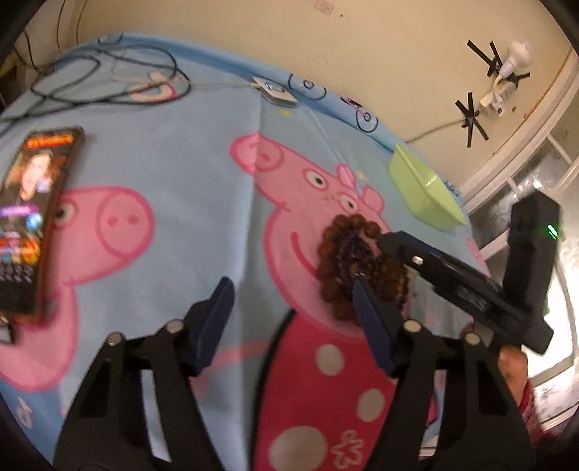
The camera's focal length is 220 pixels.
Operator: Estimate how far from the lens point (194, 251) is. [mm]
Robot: 131 millimetres.
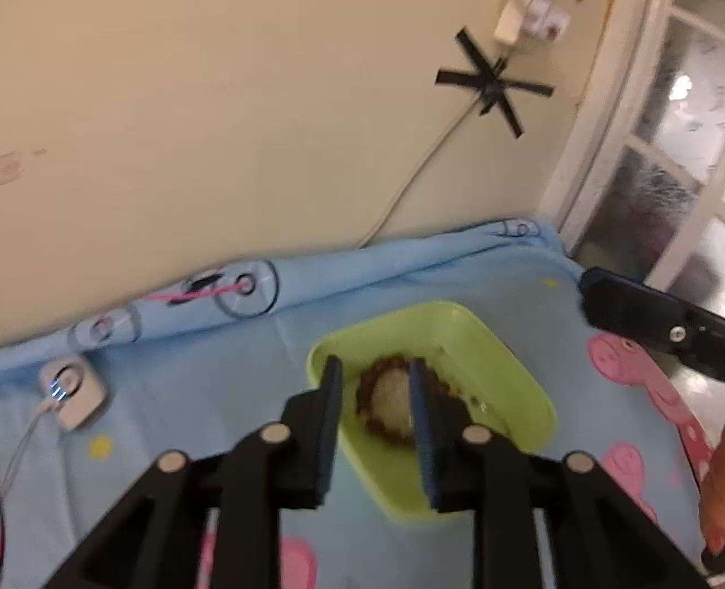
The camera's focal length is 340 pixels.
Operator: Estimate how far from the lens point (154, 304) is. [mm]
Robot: 285 millimetres.
